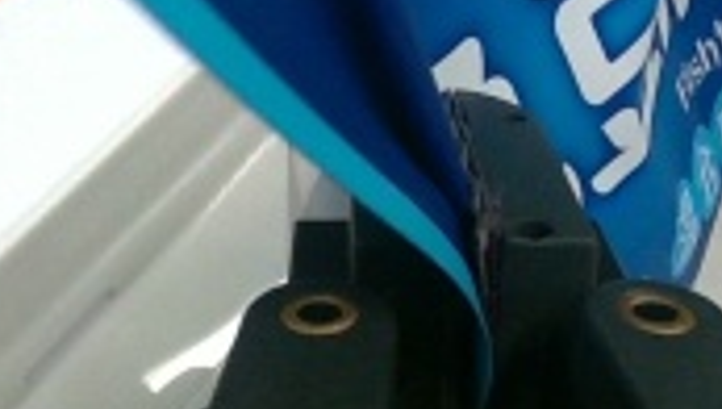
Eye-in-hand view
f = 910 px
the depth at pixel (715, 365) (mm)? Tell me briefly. Approximately 69 mm.
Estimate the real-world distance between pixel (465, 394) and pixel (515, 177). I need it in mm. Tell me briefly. Roughly 21 mm in a straight line.
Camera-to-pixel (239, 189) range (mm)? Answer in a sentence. It's 290 mm away.
